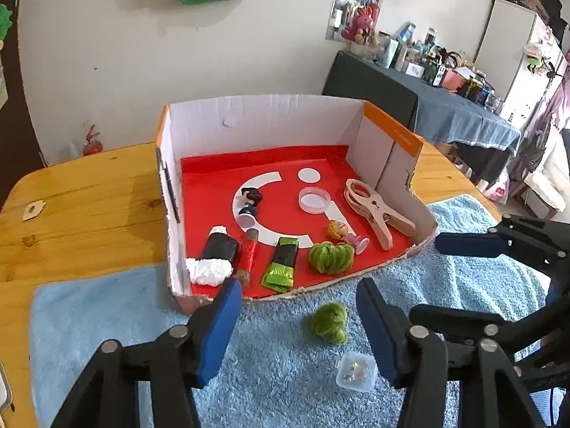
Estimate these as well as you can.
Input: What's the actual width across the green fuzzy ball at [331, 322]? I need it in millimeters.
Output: About 33 millimeters.
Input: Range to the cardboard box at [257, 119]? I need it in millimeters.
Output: About 309 millimeters.
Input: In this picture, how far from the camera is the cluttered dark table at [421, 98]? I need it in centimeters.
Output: About 78.5 centimeters.
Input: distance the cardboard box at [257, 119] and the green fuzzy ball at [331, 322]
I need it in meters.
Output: About 0.257 meters.
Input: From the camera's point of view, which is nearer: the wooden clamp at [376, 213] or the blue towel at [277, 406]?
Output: The blue towel.
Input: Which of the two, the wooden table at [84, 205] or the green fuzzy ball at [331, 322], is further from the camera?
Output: The wooden table.
